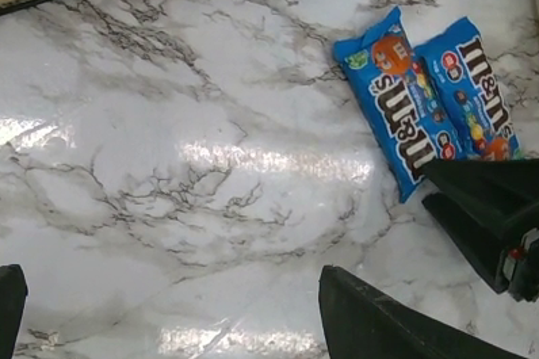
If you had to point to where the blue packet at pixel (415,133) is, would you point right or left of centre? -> Right
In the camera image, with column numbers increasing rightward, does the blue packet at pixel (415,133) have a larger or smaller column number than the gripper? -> Larger
